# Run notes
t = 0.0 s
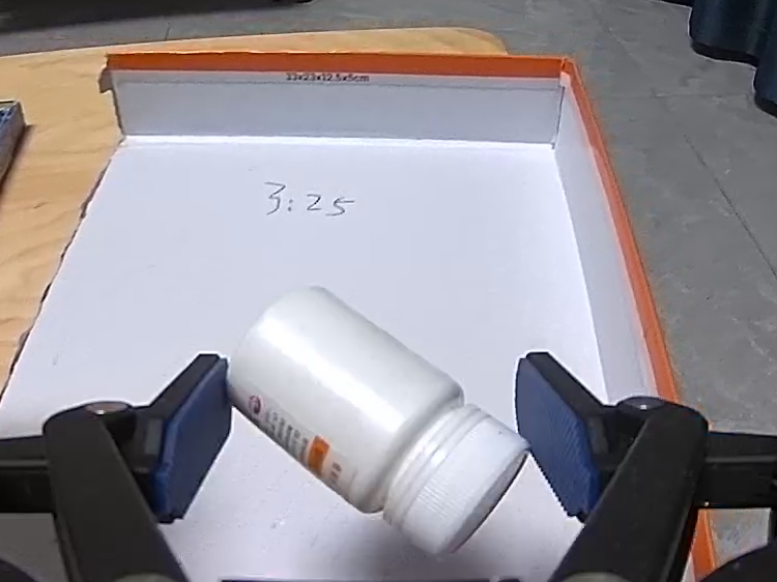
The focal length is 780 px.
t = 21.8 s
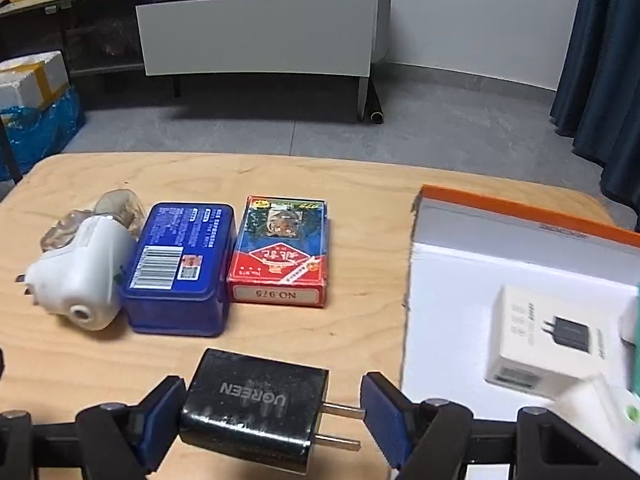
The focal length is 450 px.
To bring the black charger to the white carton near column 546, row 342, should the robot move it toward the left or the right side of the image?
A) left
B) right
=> B
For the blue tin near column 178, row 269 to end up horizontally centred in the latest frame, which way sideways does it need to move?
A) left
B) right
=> B
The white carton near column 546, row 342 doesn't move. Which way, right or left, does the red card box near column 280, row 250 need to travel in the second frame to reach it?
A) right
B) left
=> A
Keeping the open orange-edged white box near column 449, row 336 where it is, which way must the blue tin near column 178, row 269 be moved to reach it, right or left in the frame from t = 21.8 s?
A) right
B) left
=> A
